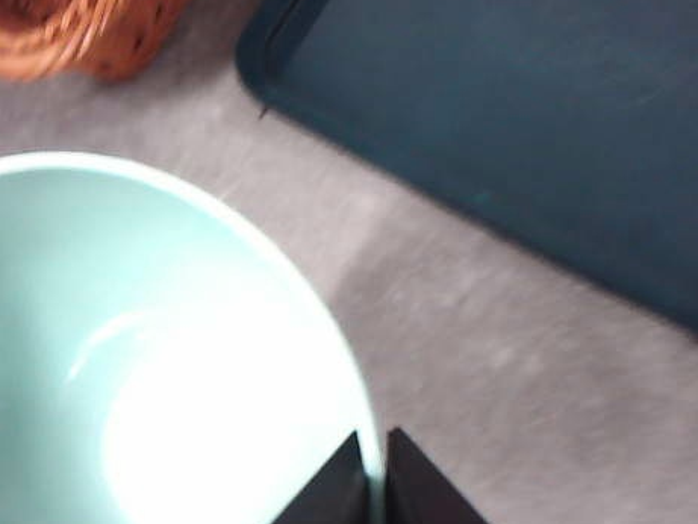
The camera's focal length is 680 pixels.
The real-world distance between the spot at pixel (117, 170) and the spot at pixel (208, 187) is approximately 0.173 m.
The z-distance from the camera to the spot at pixel (20, 184) is 0.128 m.
Along the camera's viewing axis, the spot at pixel (595, 21) is 0.268 m out.
The picture puts the spot at pixel (208, 187) at a depth of 0.291 m.
Between the spot at pixel (94, 388) and the spot at pixel (335, 282), the nearer to the camera turns out to be the spot at pixel (94, 388).
Measured point to point, the spot at pixel (595, 21) and the spot at pixel (238, 0) are 0.155 m apart.
Relative to the camera, the spot at pixel (238, 0) sits at a depth of 0.315 m.
In camera coordinates, the spot at pixel (117, 170) has a depth of 0.119 m.
